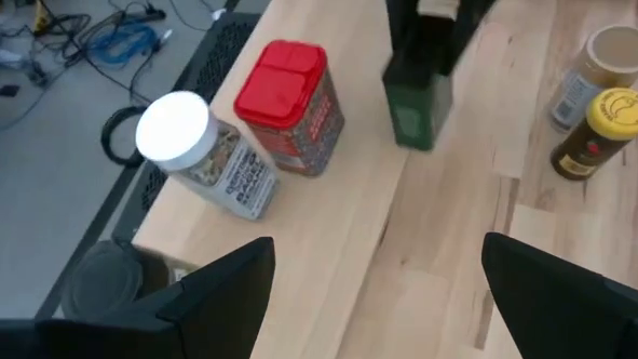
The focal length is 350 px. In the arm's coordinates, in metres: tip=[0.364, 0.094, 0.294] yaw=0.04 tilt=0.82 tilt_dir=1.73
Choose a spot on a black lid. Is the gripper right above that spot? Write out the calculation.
Black lid: pixel (104, 283)
Where the gripper would land: (394, 336)
Gap right in the image ≈ -0.134 m
Gap up in the image ≈ 0.003 m
Image right, in the arm's axes = (cos(yaw), sin(yaw)) = (cos(0.04), sin(0.04)) = (0.999, 0.040)
Image up, in the arm's axes = (-sin(yaw), cos(yaw)) = (-0.040, 0.999)
Move = gap right × image right + gap up × image up = -0.134 × (0.999, 0.040) + 0.003 × (-0.040, 0.999) = (-0.134, -0.002) m
Goal = tip + move = (0.364, 0.094) + (-0.134, -0.002) = (0.230, 0.092) m
Distance to move = √((-0.134)² + (-0.002)²) = 0.134 m
Lined up (within 0.02 m)? 0.134 ≥ 0.02, so no
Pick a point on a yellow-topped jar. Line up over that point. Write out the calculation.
Yellow-topped jar: pixel (620, 115)
Where the gripper would land: (394, 336)
Gap right in the image ≈ 0.214 m
Gap up in the image ≈ 0.172 m
Image right, in the arm's axes = (cos(yaw), sin(yaw)) = (cos(0.04), sin(0.04)) = (0.999, 0.040)
Image up, in the arm's axes = (-sin(yaw), cos(yaw)) = (-0.040, 0.999)
Move = gap right × image right + gap up × image up = 0.214 × (0.999, 0.040) + 0.172 × (-0.040, 0.999) = (0.207, 0.180) m
Goal = tip + move = (0.364, 0.094) + (0.207, 0.180) = (0.571, 0.274) m
Distance to move = √(0.207² + 0.180²) = 0.274 m
Lined up before moving (within 0.02 m)? 0.274 ≥ 0.02, so no
